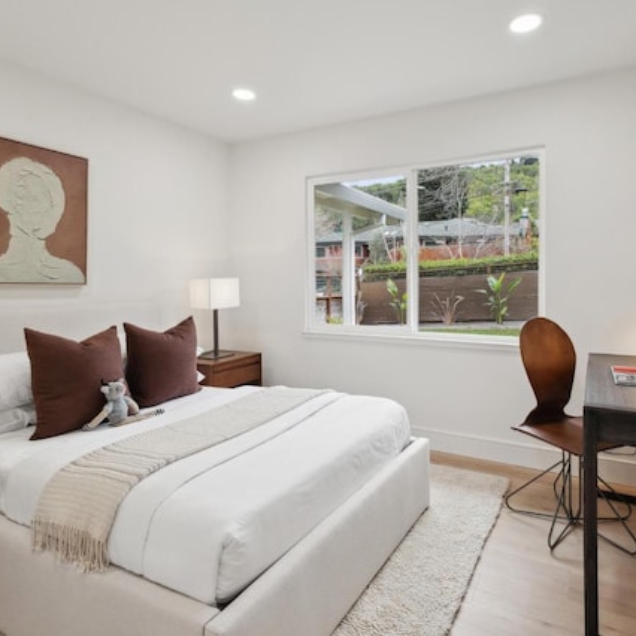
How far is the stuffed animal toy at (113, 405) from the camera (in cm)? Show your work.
Edge pixels: (83, 428), (134, 401)
Physical size ≈ 28.0 cm
Apparent size = √((134 − 83)² + (428 − 401)²) = 58 px
Focal length ≈ 470 px
Depth = focal length × physical size / apparent size = 470 × 28.0 / 58 = 226.9 cm
